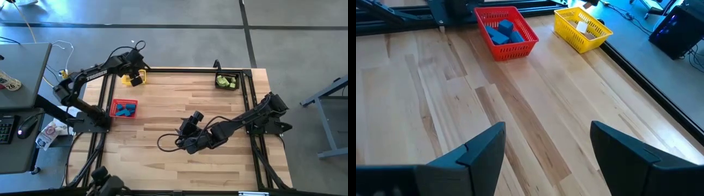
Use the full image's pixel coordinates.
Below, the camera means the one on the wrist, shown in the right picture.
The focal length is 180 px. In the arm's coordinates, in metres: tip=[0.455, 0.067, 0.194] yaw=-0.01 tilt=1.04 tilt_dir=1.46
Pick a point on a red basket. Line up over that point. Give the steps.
Red basket: at (505, 30)
Spot straight below the gripper: (518, 192)
Gap right in the picture ~ -0.056 m
Gap up in the picture ~ 0.372 m
Picture right, in the arm's axes = (cos(yaw), sin(yaw)) = (cos(-0.01), sin(-0.01)) = (1.000, -0.010)
Picture up, in the arm's axes = (-sin(yaw), cos(yaw)) = (0.010, 1.000)
Move = gap right * picture right + gap up * picture up = -0.056 * (1.000, -0.010) + 0.372 * (0.010, 1.000) = (-0.052, 0.373) m
Target = tip + move = (0.455, 0.067) + (-0.052, 0.373) = (0.403, 0.440) m
Length of the move = sqrt((-0.052)**2 + 0.373**2) = 0.377 m
Lined up before moving (within 0.02 m)? 0.377 >= 0.02, so no
